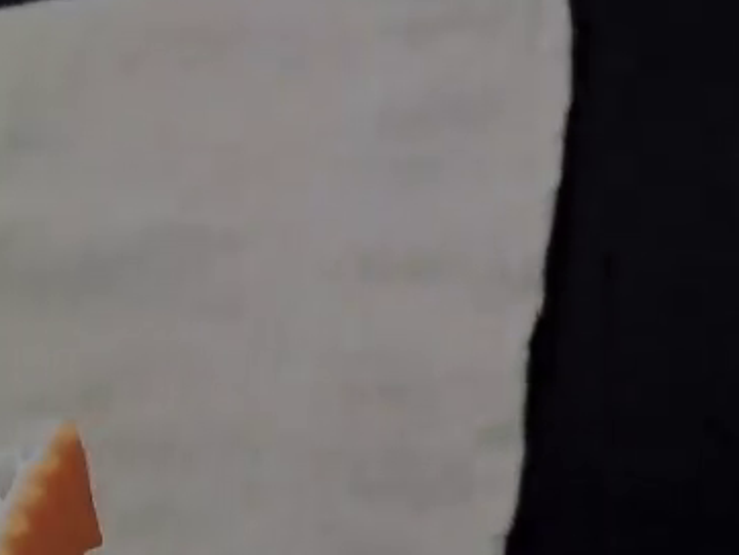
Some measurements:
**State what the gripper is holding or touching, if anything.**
The gripper isn't clearly seen holding anything.

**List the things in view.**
pale flat sheet-like item, orange pointed piece, dark background

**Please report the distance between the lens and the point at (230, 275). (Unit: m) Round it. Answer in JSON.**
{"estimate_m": 0.33}

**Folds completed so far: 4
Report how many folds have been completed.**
4 folds

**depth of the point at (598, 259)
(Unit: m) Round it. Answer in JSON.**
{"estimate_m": 0.30}

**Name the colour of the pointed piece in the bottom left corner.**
orange

